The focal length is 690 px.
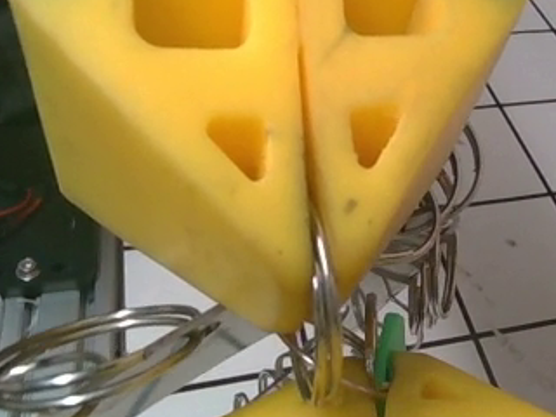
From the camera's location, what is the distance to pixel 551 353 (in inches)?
15.69

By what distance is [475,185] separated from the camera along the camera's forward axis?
0.46m

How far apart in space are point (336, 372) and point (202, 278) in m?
0.02

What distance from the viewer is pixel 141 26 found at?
0.220 feet

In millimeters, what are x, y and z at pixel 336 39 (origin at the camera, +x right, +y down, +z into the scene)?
(5, -16, 64)

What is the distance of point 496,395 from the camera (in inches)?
3.06

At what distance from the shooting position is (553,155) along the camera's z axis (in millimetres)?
509

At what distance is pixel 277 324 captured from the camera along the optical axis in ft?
0.23

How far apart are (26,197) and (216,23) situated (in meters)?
0.41

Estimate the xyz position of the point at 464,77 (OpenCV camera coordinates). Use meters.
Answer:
(0.018, -0.013, 0.065)

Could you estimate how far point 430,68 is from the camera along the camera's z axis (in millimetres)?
64

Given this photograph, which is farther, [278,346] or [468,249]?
[468,249]

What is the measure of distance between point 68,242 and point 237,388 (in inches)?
5.51

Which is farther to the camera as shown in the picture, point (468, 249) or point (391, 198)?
point (468, 249)

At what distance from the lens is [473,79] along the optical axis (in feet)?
0.22

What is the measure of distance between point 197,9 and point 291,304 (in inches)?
1.19

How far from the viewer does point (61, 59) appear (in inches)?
2.42

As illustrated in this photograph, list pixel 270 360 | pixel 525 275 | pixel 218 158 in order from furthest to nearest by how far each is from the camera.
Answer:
pixel 525 275, pixel 270 360, pixel 218 158

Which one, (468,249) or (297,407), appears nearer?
(297,407)

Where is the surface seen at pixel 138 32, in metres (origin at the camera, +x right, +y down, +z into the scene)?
(-0.013, -0.017, 0.067)

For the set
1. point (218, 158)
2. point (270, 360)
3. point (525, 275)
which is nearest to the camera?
point (218, 158)

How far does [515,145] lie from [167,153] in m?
0.50

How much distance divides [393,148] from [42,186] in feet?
1.37
